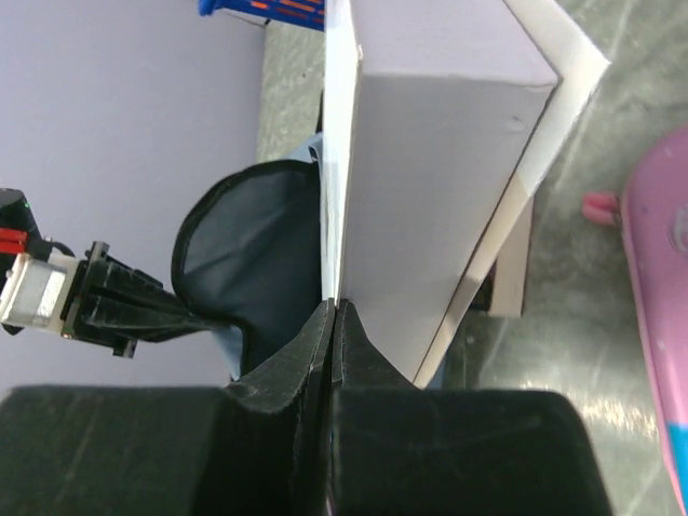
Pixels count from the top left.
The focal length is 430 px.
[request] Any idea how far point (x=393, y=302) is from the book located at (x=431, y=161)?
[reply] 62 millimeters
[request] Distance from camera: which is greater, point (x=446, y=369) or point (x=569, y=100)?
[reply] point (x=446, y=369)
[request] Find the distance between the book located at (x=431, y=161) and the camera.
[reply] 99 millimeters
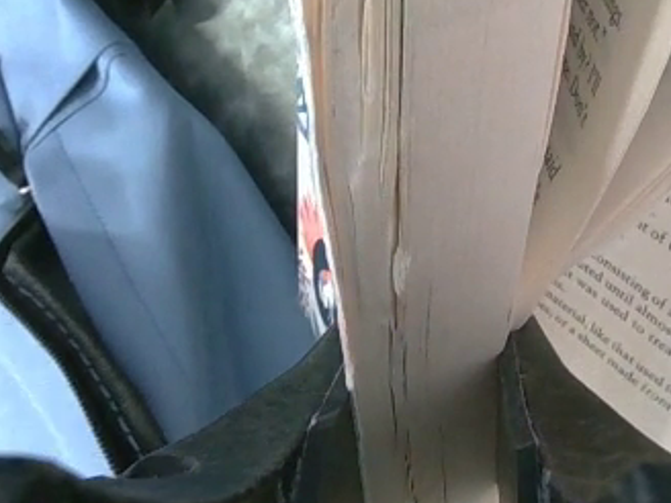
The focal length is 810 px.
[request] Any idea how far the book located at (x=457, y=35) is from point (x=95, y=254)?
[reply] 205 millimeters
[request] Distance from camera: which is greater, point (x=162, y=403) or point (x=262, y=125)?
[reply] point (x=262, y=125)
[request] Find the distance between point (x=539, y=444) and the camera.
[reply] 80 millimeters
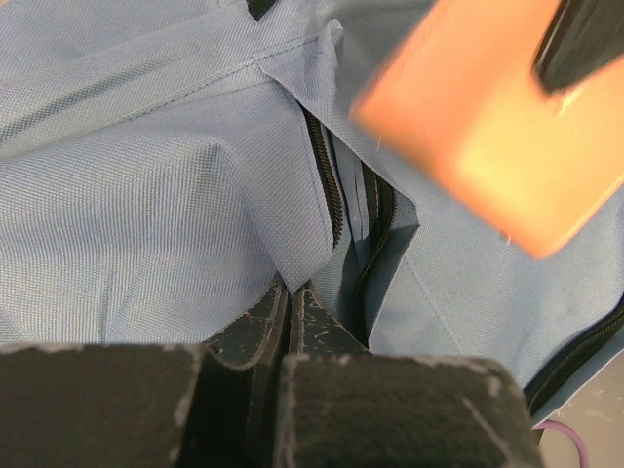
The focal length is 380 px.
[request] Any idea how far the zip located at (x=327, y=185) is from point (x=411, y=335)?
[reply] 102 millimeters
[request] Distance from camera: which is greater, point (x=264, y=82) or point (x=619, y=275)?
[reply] point (x=619, y=275)
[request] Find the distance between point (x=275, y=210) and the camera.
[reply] 146 millimeters
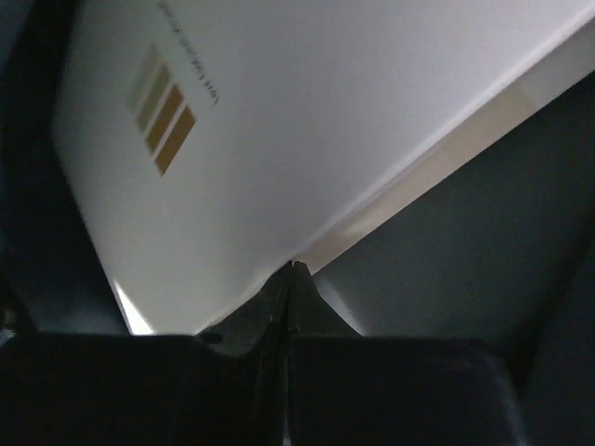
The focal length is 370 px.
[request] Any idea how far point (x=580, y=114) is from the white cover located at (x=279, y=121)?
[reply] 107 millimeters
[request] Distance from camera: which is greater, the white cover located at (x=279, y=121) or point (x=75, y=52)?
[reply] point (x=75, y=52)
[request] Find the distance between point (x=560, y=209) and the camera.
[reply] 139 millimeters
